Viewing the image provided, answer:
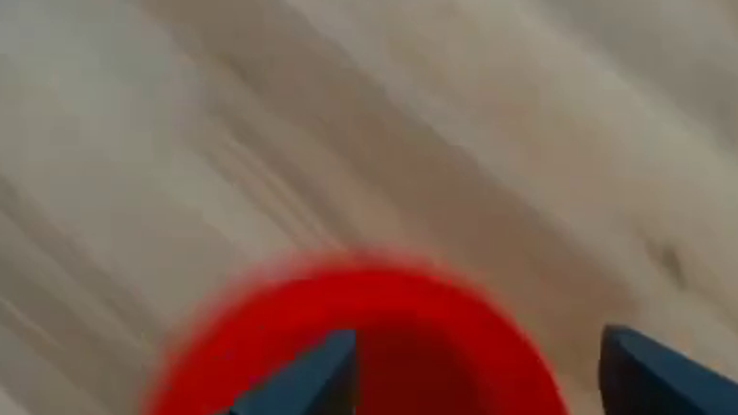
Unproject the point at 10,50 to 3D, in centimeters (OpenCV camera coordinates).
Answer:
(-13.1, -5.7, 24.9)

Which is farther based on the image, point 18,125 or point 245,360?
point 18,125

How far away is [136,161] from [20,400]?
92mm

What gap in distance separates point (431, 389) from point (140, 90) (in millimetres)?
150

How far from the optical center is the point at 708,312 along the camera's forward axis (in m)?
0.21

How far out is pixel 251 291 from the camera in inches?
8.79

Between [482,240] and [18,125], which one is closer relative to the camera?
[482,240]

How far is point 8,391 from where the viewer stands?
8.94 inches

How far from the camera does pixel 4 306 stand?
232 millimetres

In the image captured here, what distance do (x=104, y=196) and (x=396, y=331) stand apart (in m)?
0.12

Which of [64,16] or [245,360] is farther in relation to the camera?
[64,16]

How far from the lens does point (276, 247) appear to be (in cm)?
22.6

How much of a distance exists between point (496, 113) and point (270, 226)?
9.0 cm

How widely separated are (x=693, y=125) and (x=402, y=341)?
12.9cm

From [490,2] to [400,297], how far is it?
11.2 centimetres

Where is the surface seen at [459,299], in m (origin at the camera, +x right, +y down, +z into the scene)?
(0.032, 0.032, 0.215)

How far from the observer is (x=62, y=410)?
0.22 metres

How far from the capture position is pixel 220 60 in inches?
9.45

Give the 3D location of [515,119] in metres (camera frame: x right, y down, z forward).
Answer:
(0.053, -0.031, 0.225)

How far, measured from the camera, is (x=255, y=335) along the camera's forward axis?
0.724ft

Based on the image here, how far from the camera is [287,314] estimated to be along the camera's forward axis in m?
0.22
